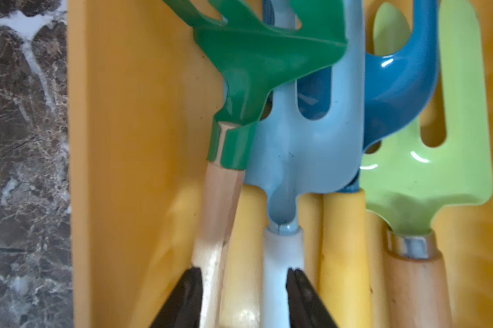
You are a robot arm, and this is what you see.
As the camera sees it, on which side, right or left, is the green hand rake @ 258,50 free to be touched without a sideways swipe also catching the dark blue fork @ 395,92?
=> left
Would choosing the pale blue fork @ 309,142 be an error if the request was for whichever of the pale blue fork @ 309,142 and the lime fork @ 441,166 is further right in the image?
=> yes
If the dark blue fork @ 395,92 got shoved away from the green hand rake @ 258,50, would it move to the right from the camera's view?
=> yes
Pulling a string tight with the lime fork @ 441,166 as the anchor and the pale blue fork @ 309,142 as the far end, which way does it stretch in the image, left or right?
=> left
